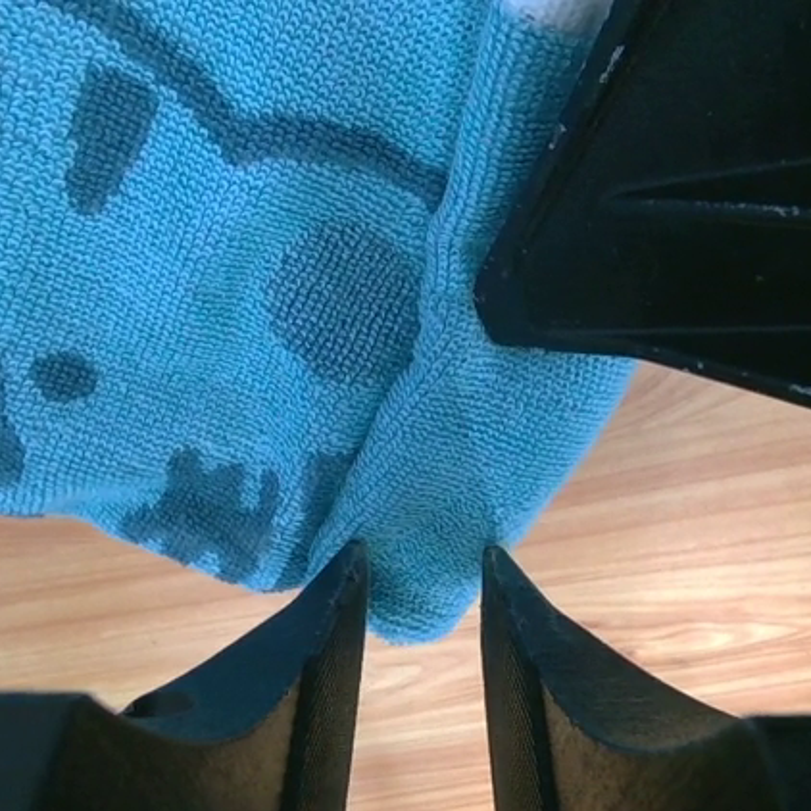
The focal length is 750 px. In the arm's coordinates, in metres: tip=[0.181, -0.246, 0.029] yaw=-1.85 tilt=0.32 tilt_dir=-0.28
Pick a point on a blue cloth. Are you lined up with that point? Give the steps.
Blue cloth: at (139, 254)
Spot straight below the gripper: (422, 569)
Offset right in the picture ≈ -0.046 m
Offset up in the picture ≈ 0.061 m
Picture right, in the arm's axes = (cos(yaw), sin(yaw)) = (cos(-1.85), sin(-1.85)) = (-0.276, -0.961)
Picture up, in the arm's axes = (-sin(yaw), cos(yaw)) = (0.961, -0.276)
Move = offset right × picture right + offset up × picture up = -0.046 × (-0.276, -0.961) + 0.061 × (0.961, -0.276) = (0.071, 0.027) m
New position = tip + move = (0.181, -0.246) + (0.071, 0.027) = (0.252, -0.219) m
Distance to move = √(0.071² + 0.027²) = 0.076 m
Lined up (within 0.02 m)? 0.076 ≥ 0.02, so no
